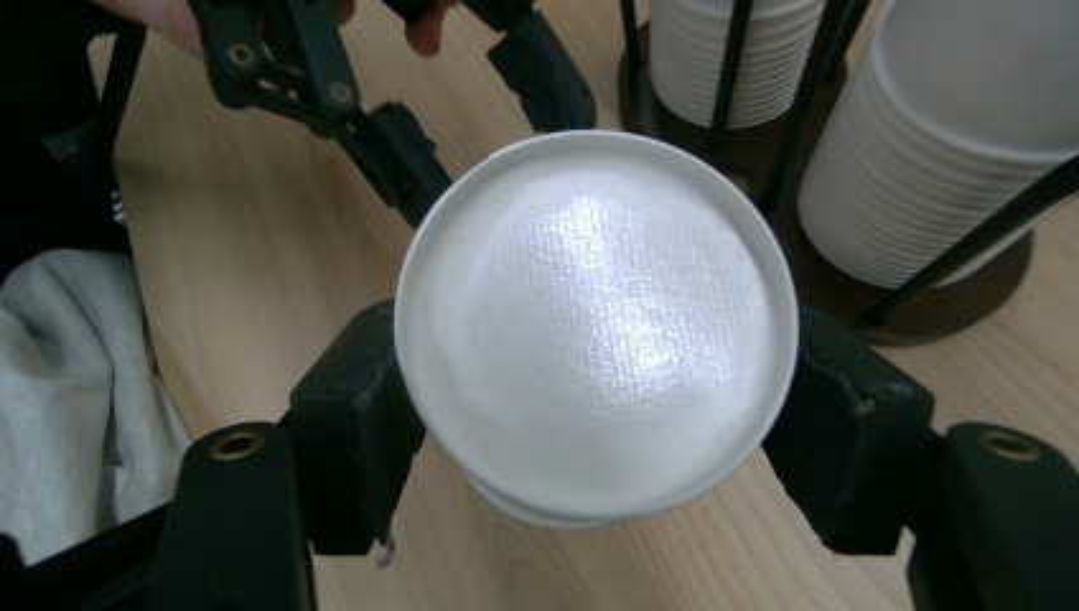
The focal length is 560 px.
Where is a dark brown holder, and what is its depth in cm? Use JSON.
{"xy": [729, 146], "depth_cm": 25.6}
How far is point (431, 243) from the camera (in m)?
0.080
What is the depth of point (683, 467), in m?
0.073
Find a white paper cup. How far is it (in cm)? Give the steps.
Location: (596, 324)
Opposite edges: (419, 413), (772, 237)
Apparent span = sqrt((772 - 419)**2 + (413 - 237)**2) = 394 px
Real span ~ 5.6 cm
Distance from the camera = focal length * real span / apparent span = 560 * 5.6 / 394 = 8.0 cm
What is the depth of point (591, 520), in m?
0.073
